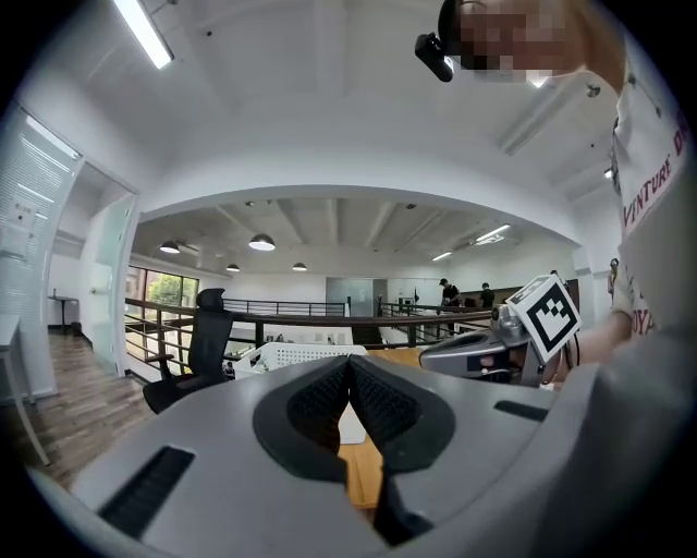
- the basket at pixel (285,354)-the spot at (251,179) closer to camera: the basket at pixel (285,354)
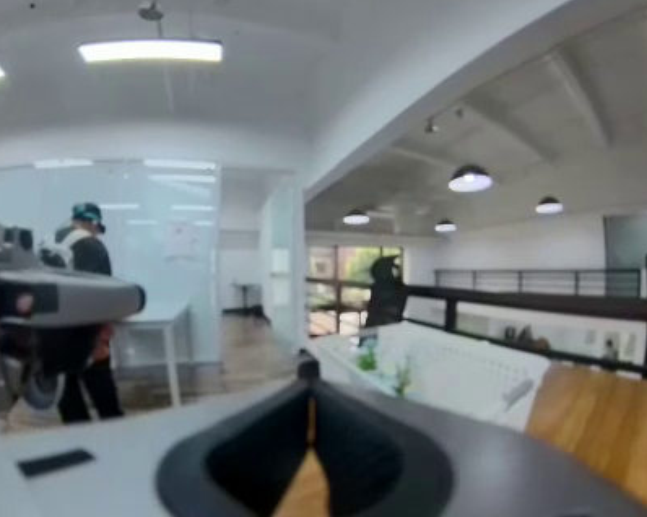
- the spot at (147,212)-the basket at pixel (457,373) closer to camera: the basket at pixel (457,373)
